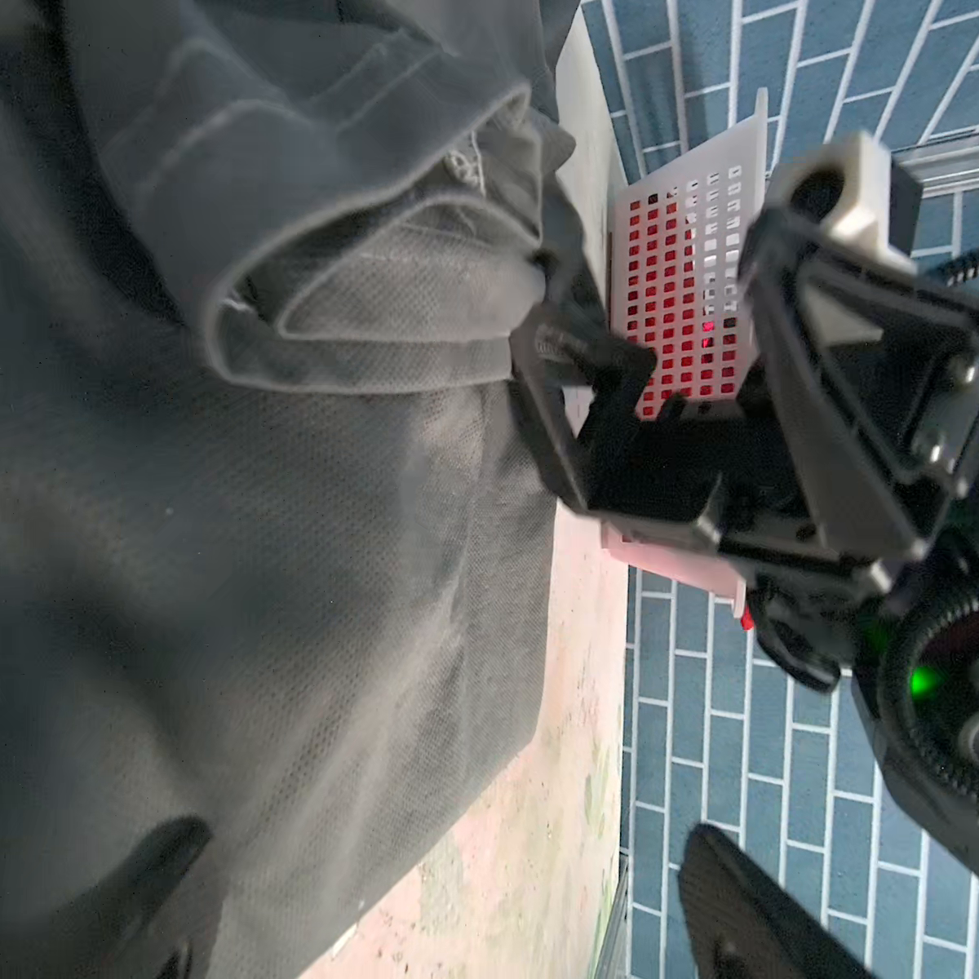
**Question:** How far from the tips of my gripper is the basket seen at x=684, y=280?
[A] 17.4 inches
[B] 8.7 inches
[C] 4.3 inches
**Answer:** [A] 17.4 inches

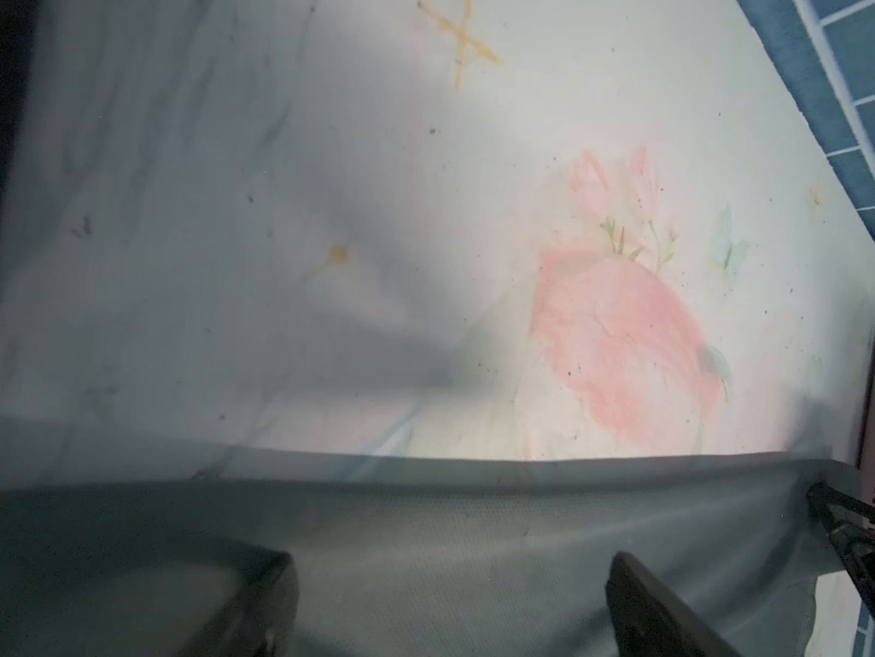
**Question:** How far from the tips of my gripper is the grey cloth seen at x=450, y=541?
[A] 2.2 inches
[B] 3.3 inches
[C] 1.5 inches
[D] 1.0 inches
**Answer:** [C] 1.5 inches

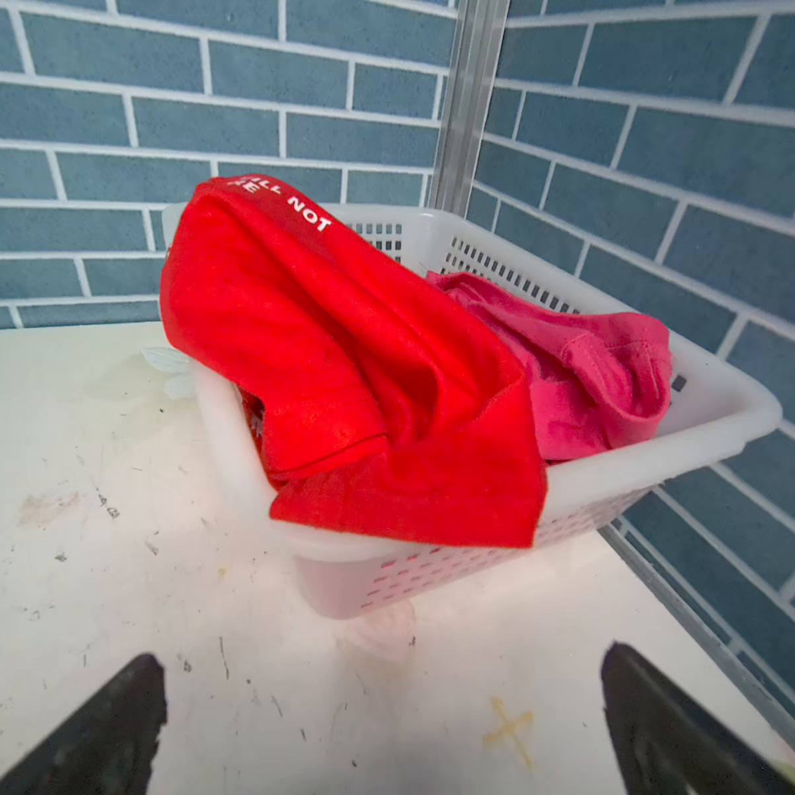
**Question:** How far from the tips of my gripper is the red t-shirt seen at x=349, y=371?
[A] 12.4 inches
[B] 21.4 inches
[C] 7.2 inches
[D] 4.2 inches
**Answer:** [D] 4.2 inches

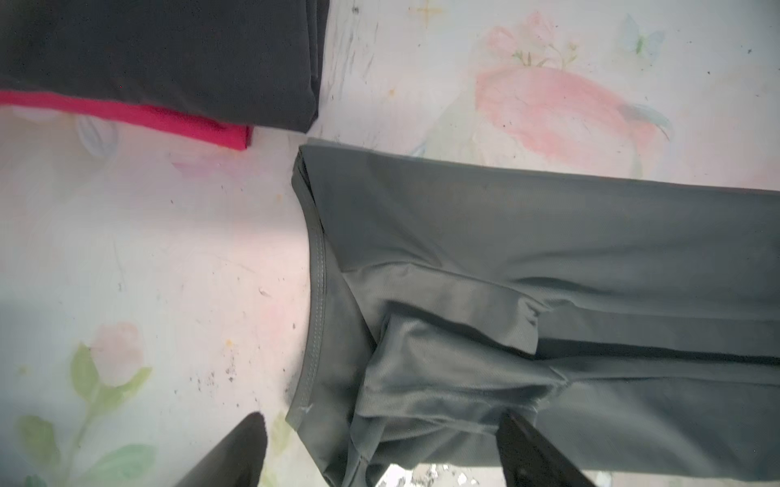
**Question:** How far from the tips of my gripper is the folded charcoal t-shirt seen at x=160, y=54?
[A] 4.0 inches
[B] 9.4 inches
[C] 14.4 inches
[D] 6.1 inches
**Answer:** [B] 9.4 inches

